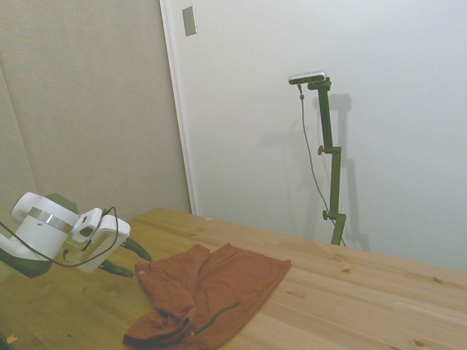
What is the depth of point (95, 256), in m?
0.838
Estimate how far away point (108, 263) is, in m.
0.873
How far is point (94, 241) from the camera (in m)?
0.810
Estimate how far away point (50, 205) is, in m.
0.676
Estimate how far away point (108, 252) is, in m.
0.830
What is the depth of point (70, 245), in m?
0.776
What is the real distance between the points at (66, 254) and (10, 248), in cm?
25.8
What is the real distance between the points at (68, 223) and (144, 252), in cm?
24.2
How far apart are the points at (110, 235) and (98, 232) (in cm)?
3.1
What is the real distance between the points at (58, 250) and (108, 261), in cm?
21.0
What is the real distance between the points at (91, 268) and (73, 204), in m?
0.240
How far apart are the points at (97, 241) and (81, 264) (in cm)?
10.4
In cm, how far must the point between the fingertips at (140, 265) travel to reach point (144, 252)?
5.3
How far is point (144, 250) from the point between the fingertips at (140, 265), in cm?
5.5
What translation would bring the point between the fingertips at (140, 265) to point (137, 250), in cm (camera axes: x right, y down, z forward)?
0.3, -5.2, -4.6
